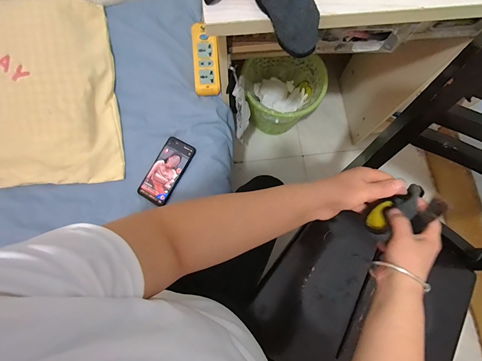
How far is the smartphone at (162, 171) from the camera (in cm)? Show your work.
Edge pixels: (184, 142), (149, 201)
True span across the line of sight ≈ 15.5 cm
Span in the image = √((184 − 149)² + (201 − 142)²) = 69 px
Focal length ≈ 280 px
Depth = focal length × true span / span in the image = 280 × 15.5 / 69 = 62.9 cm
